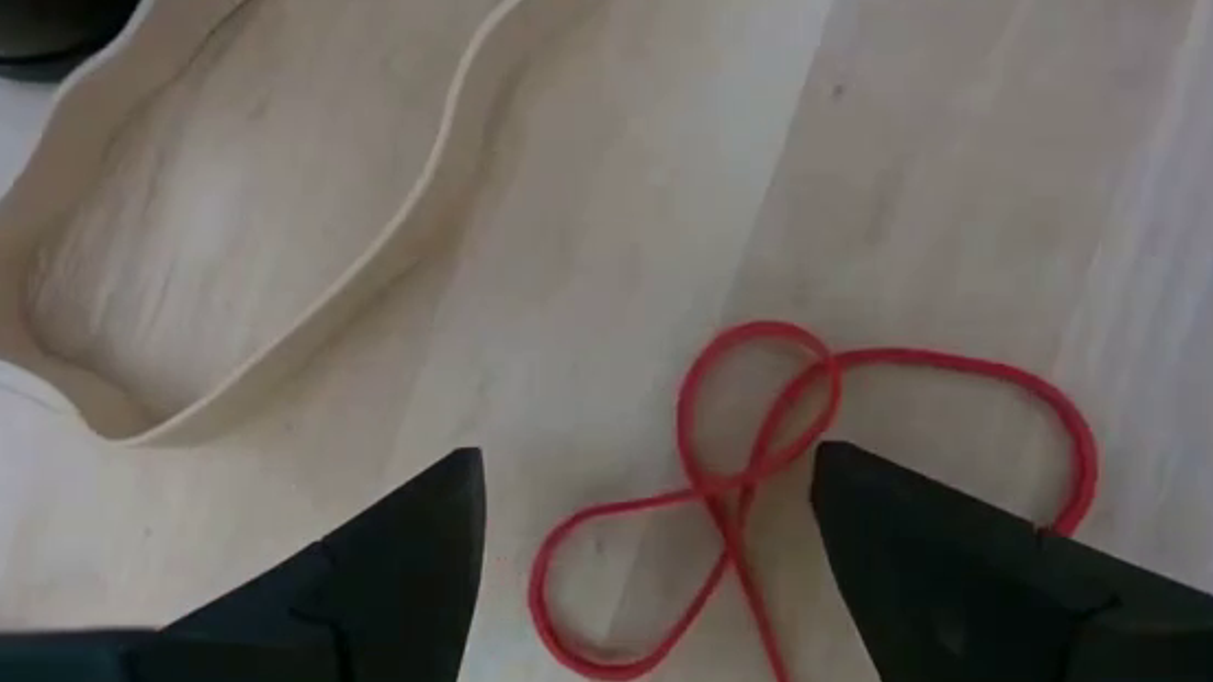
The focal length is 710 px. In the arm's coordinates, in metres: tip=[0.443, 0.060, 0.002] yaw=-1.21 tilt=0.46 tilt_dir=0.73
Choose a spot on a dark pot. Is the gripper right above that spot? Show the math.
Dark pot: pixel (12, 5)
Going straight down, the gripper lands at: (650, 462)
Offset right in the image ≈ -0.108 m
Offset up in the image ≈ 0.078 m
Image right, in the arm's axes = (cos(yaw), sin(yaw)) = (cos(-1.21), sin(-1.21)) = (0.353, -0.936)
Image up, in the arm's axes = (-sin(yaw), cos(yaw)) = (0.936, 0.353)
Move = offset right × image right + offset up × image up = -0.108 × (0.353, -0.936) + 0.078 × (0.936, 0.353) = (0.035, 0.129) m
New position = tip + move = (0.443, 0.060) + (0.035, 0.129) = (0.478, 0.189) m
Length of the move = √(0.035² + 0.129²) = 0.134 m
Lined up (within 0.02 m)? 0.134 ≥ 0.02, so no
